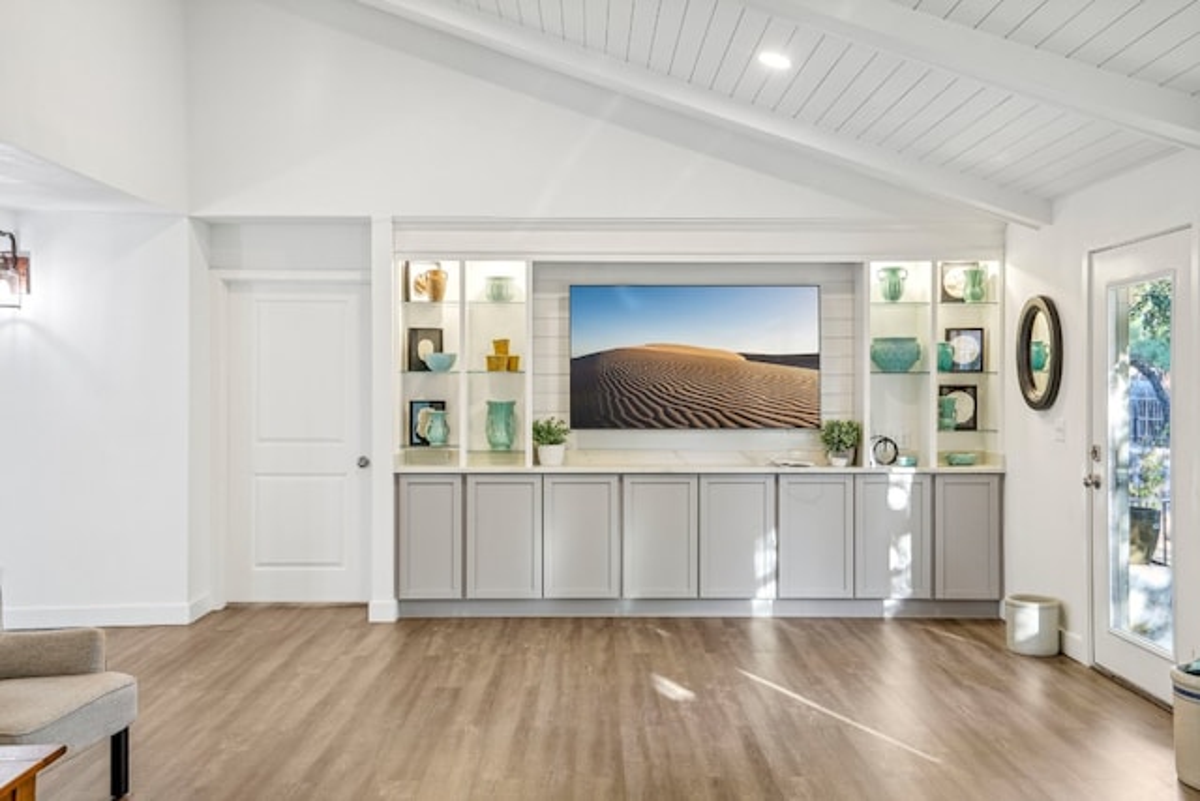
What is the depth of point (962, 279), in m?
6.102
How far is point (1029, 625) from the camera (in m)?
5.031
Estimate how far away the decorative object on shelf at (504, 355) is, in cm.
611.7
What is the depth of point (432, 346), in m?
6.145
